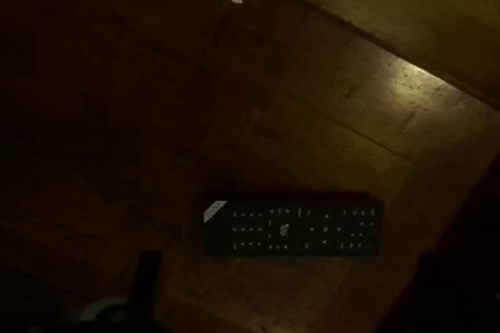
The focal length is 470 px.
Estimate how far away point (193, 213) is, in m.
0.444
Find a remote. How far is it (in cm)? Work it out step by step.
Location: (254, 227)
Edge pixels: (204, 225), (380, 225)
Apparent span = 380 − 204 = 176 px
Physical span ≈ 15.7 cm
Distance = focal length × physical span ÷ apparent span = 470 × 15.7 ÷ 176 = 41.9 cm
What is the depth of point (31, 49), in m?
0.396
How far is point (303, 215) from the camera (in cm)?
41.7
